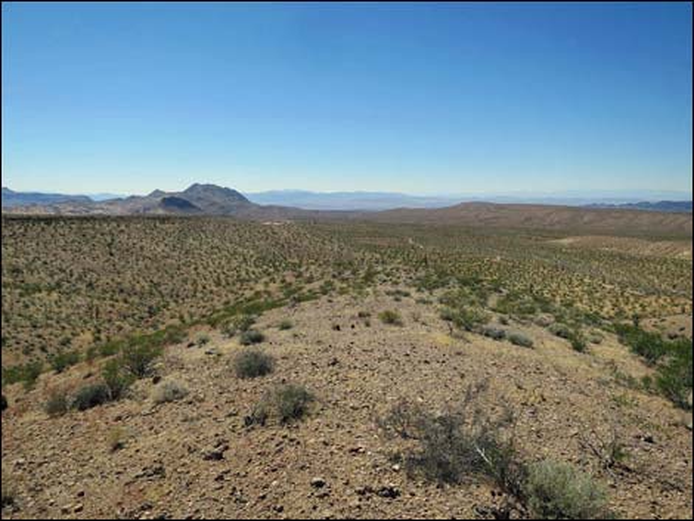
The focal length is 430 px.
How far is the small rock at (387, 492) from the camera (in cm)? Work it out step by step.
Edge pixels: (377, 490), (400, 493)
Actual size ≈ 29.8 cm
Apparent size = sqrt((400 - 377)^2 + (493 - 490)^2) = 23 px
Distance = focal length * actual size / apparent size = 430 * 29.8 / 23 = 557.1 cm
